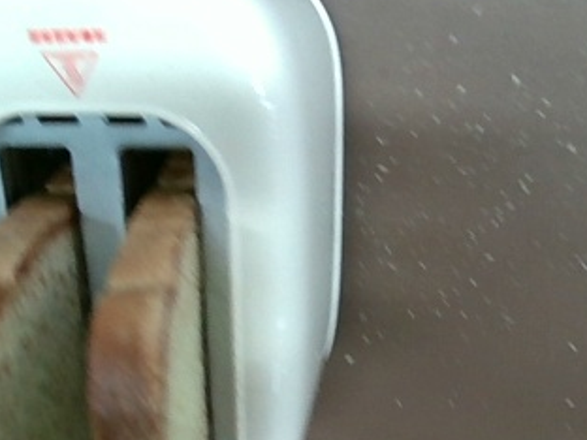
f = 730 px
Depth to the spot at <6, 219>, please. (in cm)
23.7 cm
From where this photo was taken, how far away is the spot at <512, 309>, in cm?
40.0 cm
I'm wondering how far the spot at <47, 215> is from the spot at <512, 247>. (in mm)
249 mm
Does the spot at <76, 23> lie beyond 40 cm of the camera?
No
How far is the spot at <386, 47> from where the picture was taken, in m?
0.372 m
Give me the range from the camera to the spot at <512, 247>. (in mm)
390 mm
